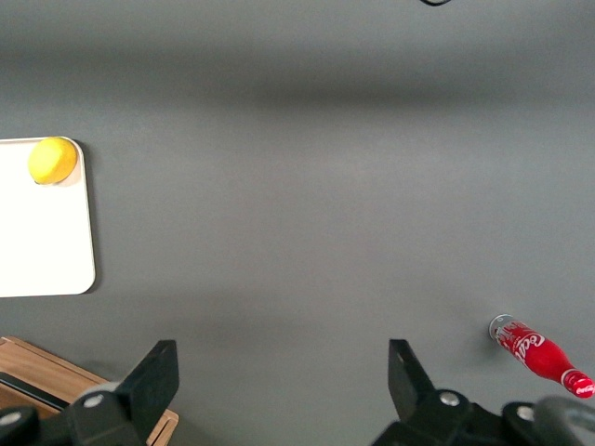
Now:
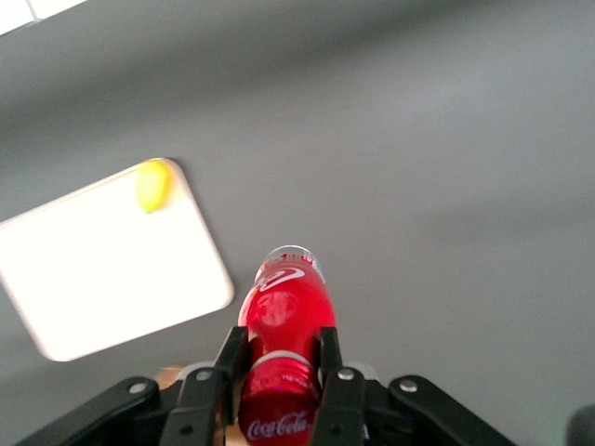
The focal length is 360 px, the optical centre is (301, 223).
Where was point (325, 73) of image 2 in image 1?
[237, 119]
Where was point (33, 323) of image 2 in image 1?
out of view
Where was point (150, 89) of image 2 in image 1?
[79, 75]
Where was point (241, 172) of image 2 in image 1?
[136, 176]
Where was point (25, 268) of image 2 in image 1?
out of view
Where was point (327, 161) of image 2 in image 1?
[215, 193]
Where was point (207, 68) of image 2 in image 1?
[137, 77]
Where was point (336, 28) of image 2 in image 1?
[257, 85]
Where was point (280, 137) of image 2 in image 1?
[181, 158]
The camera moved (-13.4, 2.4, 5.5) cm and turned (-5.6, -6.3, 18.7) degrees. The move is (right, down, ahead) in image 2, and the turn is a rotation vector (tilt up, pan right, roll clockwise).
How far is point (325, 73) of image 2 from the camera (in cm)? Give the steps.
Same point in image 1: (237, 119)
Lens distortion: small
Corrected for the turn = (237, 119) rotated by (5.6, 6.3, -18.7) degrees = (239, 103)
Disparity in x = 239 − 325 = -86 px
Pixels from centre = 239 − 301 = -62 px
Depth = (focal length × move right − pixels from centre × move ahead) / disparity = (360 × (-13.4) − (-62) × 5.5) / (-86) = (-4824 − (-341)) / (-86) = -4483 / (-86) = 52.1 cm
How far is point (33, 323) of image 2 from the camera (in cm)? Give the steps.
Same point in image 1: out of view, so can't triangulate
Estimated depth ≈ 63.1 cm
